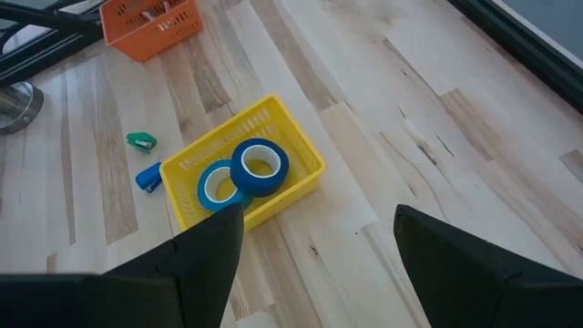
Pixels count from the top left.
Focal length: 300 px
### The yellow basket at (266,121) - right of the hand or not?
No.

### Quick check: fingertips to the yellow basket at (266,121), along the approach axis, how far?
About 24.5 centimetres.

